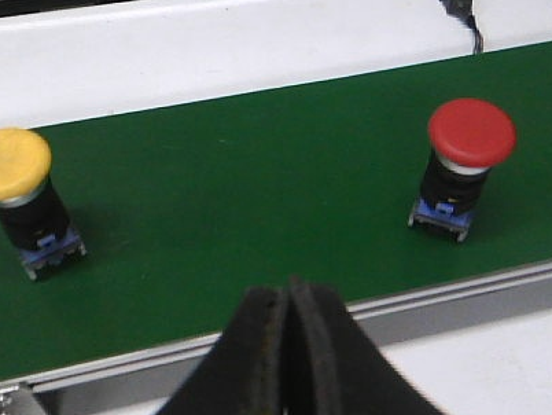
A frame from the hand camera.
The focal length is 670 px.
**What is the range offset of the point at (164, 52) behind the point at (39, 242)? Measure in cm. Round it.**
21

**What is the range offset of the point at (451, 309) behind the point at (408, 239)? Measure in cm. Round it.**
6

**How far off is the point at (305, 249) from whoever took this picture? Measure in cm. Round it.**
35

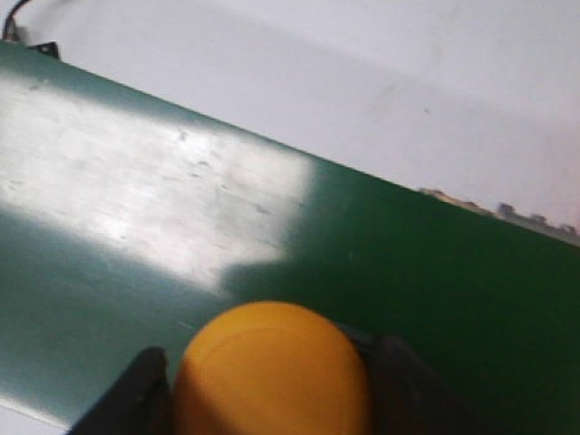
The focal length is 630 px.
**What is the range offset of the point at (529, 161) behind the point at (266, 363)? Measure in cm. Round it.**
25

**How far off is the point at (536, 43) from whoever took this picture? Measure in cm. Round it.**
36

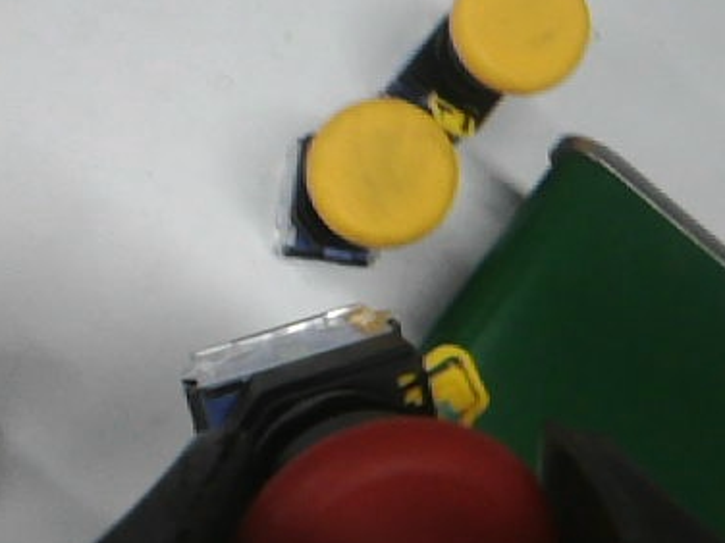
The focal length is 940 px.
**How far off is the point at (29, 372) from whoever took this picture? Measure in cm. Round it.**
28

